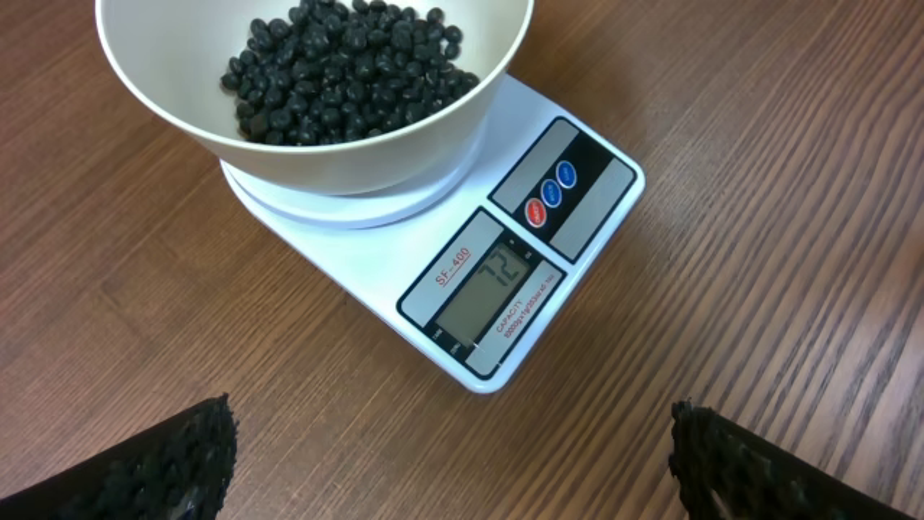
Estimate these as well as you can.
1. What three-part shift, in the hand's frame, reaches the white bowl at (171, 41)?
Left: 0.130 m; up: 0.069 m; forward: 0.158 m
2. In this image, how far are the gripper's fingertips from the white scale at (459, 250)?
0.140 m
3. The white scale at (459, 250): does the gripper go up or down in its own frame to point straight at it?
Down
